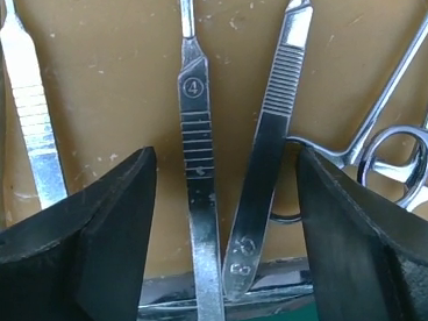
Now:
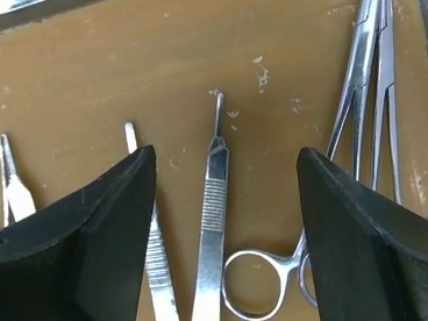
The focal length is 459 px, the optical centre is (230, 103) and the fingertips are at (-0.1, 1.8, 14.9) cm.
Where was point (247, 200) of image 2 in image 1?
[320, 78]
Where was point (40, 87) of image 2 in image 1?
out of view
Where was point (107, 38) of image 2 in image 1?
out of view
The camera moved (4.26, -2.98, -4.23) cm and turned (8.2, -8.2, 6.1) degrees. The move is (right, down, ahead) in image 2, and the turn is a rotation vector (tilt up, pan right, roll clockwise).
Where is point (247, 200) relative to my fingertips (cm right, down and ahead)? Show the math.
In image 1: (320, 78)
Lens distortion: small
Without the rotation = (320, 78) rotated by (-8.2, 8.2, -6.1) degrees = (391, 131)
Disparity in x = 391 - 247 = 144 px
Pixels from centre = 391 - 230 = 161 px
Depth = (focal length * move right - pixels from centre * move ahead) / disparity = (459 * 4.26 - 161 * (-4.23)) / 144 = (1955.34 - (-681.03)) / 144 = 2636.37 / 144 = 18.3 cm
Right of the camera = (x - centre x) * depth / focal length = (247 - 230) * 18.3 / 459 = 0.7 cm
Down from the camera = (y - centre y) * depth / focal length = (200 - 103) * 18.3 / 459 = 3.9 cm
Offset = (right, down, depth) - fingertips = (0.7, 3.9, 18.3) - (-0.1, 1.8, 14.9) = (0.8, 2.1, 3.4) cm
Between the fingers? no
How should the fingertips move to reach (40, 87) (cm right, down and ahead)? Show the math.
In image 1: out of view, so can't triangulate
Estimated depth ~ 18.4 cm
Right of the camera = (x - centre x) * depth / focal length = (40 - 230) * 18.4 / 459 = -7.6 cm
Down from the camera = (y - centre y) * depth / focal length = (87 - 103) * 18.4 / 459 = -0.6 cm
Offset = (right, down, depth) - fingertips = (-7.6, -0.6, 18.4) - (-0.1, 1.8, 14.9) = (-7.5, -2.4, 3.5) cm
Between the fingers? no
